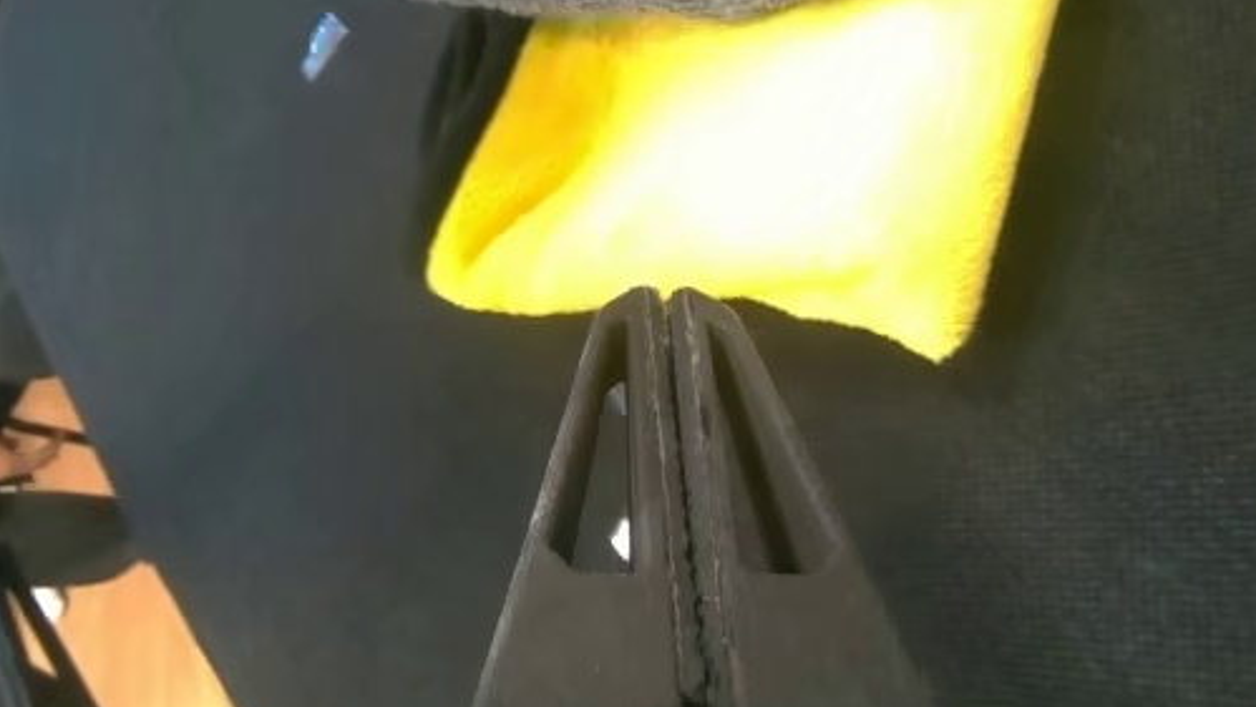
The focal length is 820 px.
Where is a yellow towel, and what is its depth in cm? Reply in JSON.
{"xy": [763, 159], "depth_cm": 15.3}
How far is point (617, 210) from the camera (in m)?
0.172
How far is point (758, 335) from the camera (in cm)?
19.5
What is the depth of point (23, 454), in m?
1.187
